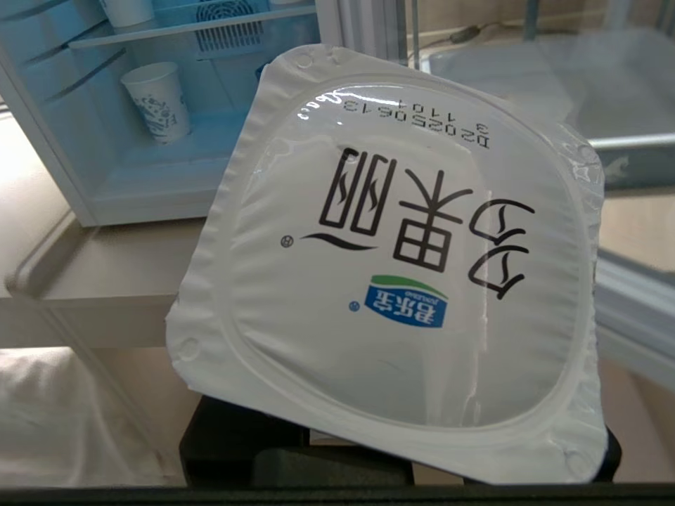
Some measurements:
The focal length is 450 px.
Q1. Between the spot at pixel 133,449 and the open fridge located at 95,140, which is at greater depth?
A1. Looks like the spot at pixel 133,449.

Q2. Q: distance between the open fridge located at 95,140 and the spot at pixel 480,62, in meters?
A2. It's about 0.588 m.

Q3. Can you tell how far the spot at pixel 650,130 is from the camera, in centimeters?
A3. The spot at pixel 650,130 sits about 57.8 cm away.

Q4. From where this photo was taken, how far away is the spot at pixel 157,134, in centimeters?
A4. Roughly 61.7 cm.

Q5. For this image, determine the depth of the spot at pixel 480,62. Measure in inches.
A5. That's 29.2 in.

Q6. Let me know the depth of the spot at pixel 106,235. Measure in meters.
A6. Its depth is about 0.572 m.

